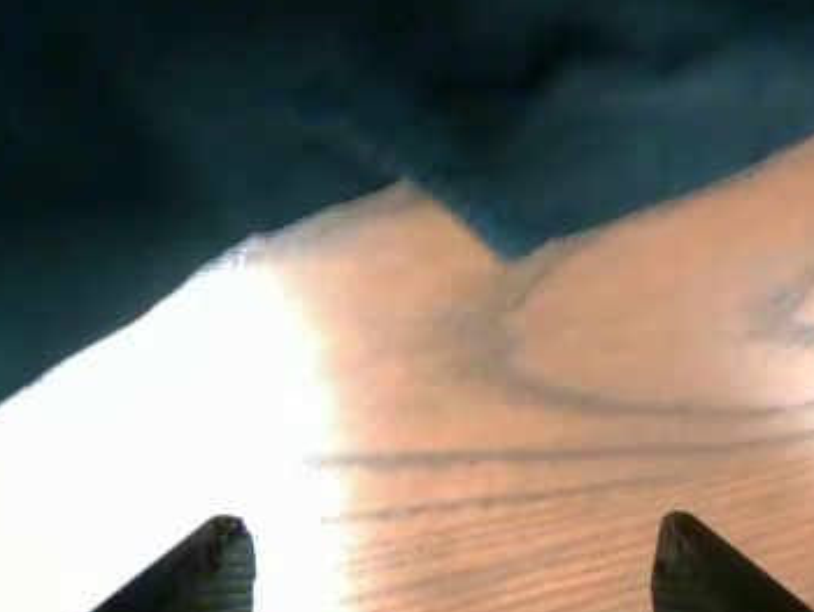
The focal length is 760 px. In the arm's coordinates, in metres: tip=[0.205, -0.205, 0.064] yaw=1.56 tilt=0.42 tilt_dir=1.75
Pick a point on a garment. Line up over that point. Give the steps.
Garment: pixel (47, 75)
Spot straight below the gripper: (288, 321)
Offset right in the picture ≈ -0.039 m
Offset up in the picture ≈ 0.053 m
Picture right, in the arm's axes = (cos(yaw), sin(yaw)) = (cos(1.56), sin(1.56)) = (0.011, 1.000)
Picture up, in the arm's axes = (-sin(yaw), cos(yaw)) = (-1.000, 0.011)
Move = offset right × picture right + offset up × picture up = -0.039 × (0.011, 1.000) + 0.053 × (-1.000, 0.011) = (-0.053, -0.038) m
Goal = tip + move = (0.205, -0.205) + (-0.053, -0.038) = (0.152, -0.243) m
Distance to move = √((-0.053)² + (-0.038)²) = 0.065 m
Already lined up (within 0.02 m)? 0.065 ≥ 0.02, so no
